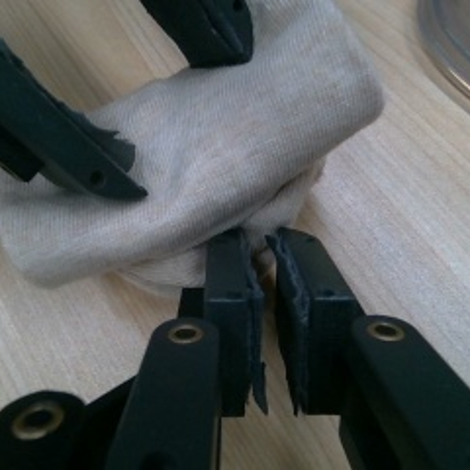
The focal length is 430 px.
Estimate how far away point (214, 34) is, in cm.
9.2
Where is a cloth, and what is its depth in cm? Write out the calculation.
Pixel: (235, 130)
Endpoints: (32, 279), (363, 48)
Size in the image = √((363 - 32)² + (279 - 48)²) = 404 px
True size ≈ 8.5 cm
Distance from the camera = focal length · true size / size in the image = 430 · 8.5 / 404 = 9.0 cm
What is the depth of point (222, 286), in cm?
6.7
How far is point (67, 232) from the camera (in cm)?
9.4
